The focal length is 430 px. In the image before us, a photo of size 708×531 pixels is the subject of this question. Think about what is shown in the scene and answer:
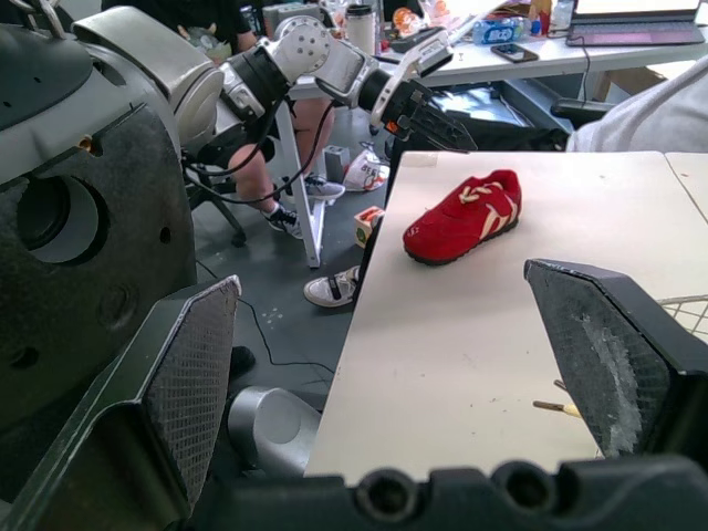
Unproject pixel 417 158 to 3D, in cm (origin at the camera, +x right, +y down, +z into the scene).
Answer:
(10.2, -17.8, 71.3)

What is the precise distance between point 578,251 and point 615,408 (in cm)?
47.3

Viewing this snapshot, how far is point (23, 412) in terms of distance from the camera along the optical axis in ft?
0.68

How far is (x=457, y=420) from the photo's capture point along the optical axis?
1.140 feet

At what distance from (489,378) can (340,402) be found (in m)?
0.13

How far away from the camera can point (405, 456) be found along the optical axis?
32.9 cm

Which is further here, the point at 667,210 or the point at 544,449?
the point at 667,210

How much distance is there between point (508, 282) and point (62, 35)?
0.42 m

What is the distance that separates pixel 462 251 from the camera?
490 millimetres

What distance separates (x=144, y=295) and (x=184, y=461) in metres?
0.22

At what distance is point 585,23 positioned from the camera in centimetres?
137.1

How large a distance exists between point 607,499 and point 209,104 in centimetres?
36.5

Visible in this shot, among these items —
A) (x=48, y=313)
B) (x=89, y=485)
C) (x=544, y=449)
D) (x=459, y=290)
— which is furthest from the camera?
(x=459, y=290)

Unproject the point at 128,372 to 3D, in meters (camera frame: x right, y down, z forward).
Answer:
(-0.035, 0.016, 0.065)

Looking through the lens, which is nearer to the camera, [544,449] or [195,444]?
[195,444]

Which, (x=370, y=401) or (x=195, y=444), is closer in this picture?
(x=195, y=444)

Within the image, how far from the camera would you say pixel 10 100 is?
186mm

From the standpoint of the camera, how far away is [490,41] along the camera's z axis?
4.468 feet

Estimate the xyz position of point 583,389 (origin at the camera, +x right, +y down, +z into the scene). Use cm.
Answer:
(4.4, 2.4, 8.2)

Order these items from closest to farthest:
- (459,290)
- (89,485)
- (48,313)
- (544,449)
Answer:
(89,485) → (48,313) → (544,449) → (459,290)

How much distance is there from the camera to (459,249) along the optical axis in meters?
0.49

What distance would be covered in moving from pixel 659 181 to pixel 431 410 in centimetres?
49.0

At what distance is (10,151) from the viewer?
18.3cm
